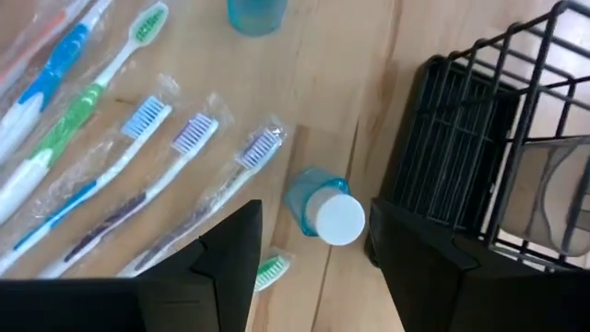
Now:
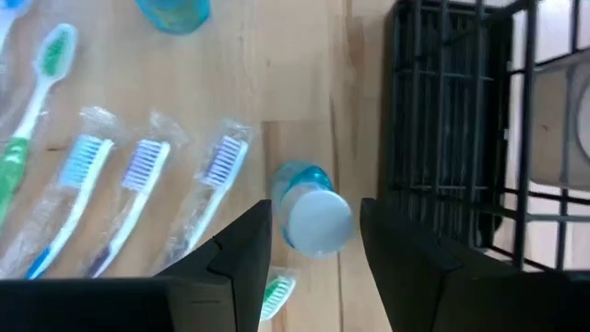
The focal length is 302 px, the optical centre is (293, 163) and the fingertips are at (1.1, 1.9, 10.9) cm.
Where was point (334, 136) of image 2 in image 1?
[351, 153]
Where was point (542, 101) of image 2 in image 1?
[526, 168]
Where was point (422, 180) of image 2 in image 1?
[415, 209]
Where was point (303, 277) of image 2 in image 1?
[297, 261]
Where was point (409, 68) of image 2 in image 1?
[428, 114]
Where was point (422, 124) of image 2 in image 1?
[426, 163]
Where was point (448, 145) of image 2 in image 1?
[442, 187]
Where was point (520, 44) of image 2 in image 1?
[518, 120]
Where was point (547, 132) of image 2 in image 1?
[523, 193]
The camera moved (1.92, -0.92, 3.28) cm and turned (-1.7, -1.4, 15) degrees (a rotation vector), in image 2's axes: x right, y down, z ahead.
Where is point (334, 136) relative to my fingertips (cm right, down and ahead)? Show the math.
In image 1: (351, 153)
Lens distortion: small
Without the rotation = (351, 153) rotated by (1.7, 1.4, -15) degrees = (353, 128)
Parallax in x = 353 - 334 = 19 px
Pixels from centre = 353 - 293 = 60 px
Depth = (focal length * move right - pixels from centre * move ahead) / parallax = (302 * 1.92 - 60 * 3.28) / 19 = (579.84 - 196.8) / 19 = 383.04 / 19 = 20.2 cm
Right of the camera = (x - centre x) * depth / focal length = (334 - 293) * 20.2 / 302 = 2.7 cm
Down from the camera = (y - centre y) * depth / focal length = (136 - 163) * 20.2 / 302 = -1.8 cm
From the fingertips = (right, down, depth) - fingertips = (2.7, -1.8, 20.2) - (1.1, 1.9, 10.9) = (1.6, -3.7, 9.3) cm
Would the fingertips close on that exact spot? no
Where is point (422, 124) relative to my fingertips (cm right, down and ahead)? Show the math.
In image 1: (426, 163)
Lens distortion: small
Without the rotation = (426, 163) rotated by (1.7, 1.4, -15) degrees = (429, 118)
Parallax in x = 429 - 422 = 7 px, too small to triangulate
Estimated depth ~ 19.0 cm
Right of the camera = (x - centre x) * depth / focal length = (422 - 293) * 19.0 / 302 = 8.1 cm
Down from the camera = (y - centre y) * depth / focal length = (124 - 163) * 19.0 / 302 = -2.5 cm
From the fingertips = (right, down, depth) - fingertips = (8.1, -2.5, 19.0) - (1.1, 1.9, 10.9) = (7.0, -4.4, 8.1) cm
Would the fingertips close on that exact spot? no
